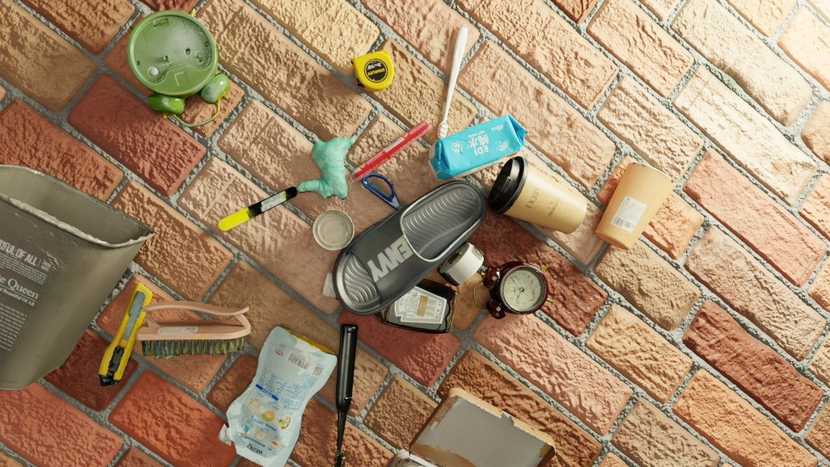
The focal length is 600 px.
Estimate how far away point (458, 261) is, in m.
0.87
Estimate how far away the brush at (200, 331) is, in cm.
82.7
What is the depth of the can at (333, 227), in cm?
82.0
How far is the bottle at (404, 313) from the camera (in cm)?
87.8
